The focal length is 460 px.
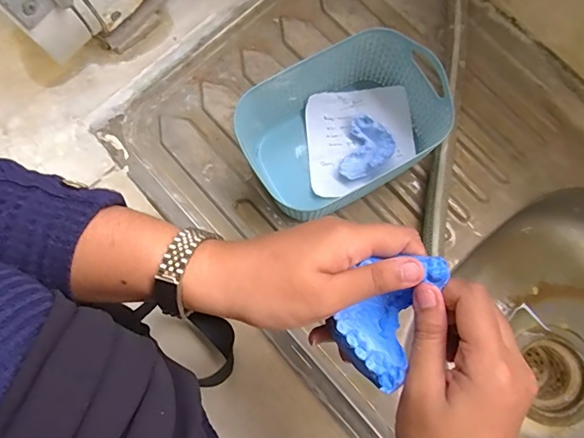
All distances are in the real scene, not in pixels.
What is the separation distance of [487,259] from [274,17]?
360 millimetres

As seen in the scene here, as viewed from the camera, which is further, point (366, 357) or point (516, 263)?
point (516, 263)

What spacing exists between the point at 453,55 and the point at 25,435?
446 millimetres

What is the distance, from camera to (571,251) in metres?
0.526

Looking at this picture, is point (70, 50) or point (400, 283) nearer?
point (400, 283)

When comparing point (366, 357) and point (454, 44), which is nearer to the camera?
point (366, 357)

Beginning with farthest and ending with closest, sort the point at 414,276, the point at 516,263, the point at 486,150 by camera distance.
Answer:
the point at 516,263
the point at 486,150
the point at 414,276

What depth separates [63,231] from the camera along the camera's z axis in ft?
0.826

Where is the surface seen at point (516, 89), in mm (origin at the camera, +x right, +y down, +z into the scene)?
(227, -132, 464)

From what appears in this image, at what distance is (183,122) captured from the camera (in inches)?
18.36

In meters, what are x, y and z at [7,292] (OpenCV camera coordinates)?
(-0.127, 0.033, 0.205)

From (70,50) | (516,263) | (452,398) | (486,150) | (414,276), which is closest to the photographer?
(452,398)

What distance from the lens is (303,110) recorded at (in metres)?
0.449

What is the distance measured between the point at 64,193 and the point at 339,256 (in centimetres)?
16.2

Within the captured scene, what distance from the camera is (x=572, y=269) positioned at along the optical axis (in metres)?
0.531

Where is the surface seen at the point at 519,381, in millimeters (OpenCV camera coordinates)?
(109, 78, 220)

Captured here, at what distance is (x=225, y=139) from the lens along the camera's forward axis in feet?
1.504

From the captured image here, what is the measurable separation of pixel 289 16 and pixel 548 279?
41.8 centimetres

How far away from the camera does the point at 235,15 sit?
47.7 cm

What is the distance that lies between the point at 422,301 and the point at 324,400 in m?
0.196

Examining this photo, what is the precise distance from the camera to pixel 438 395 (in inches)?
8.96

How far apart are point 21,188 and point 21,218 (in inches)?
0.76

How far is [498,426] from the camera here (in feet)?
0.719
